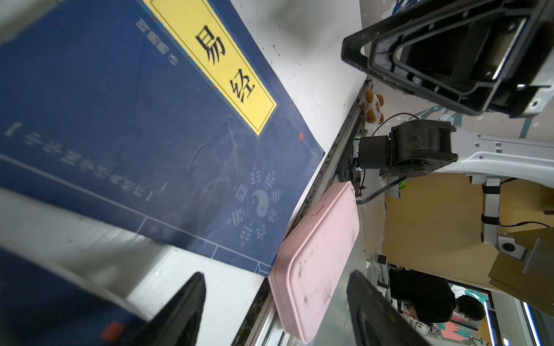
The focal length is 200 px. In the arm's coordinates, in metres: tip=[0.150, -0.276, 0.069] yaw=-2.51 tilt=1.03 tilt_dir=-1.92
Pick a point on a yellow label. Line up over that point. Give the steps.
Yellow label: at (189, 18)
Where the gripper would land: (211, 258)
Offset right in the image ≈ -0.022 m
Offset up in the image ≈ 0.126 m
Image right, in the arm's axes = (cos(yaw), sin(yaw)) = (cos(-2.51), sin(-2.51)) = (-0.807, -0.590)
Image up, in the arm's axes = (-sin(yaw), cos(yaw)) = (0.590, -0.807)
Move = offset right · image right + offset up · image up = -0.022 · (-0.807, -0.590) + 0.126 · (0.590, -0.807) = (0.092, -0.089) m
Target = tip + move = (0.150, -0.276) + (0.092, -0.089) = (0.242, -0.365) m
Length of the move = √(0.092² + (-0.089)²) = 0.128 m
Lined up already (within 0.02 m)? 0.128 ≥ 0.02, so no
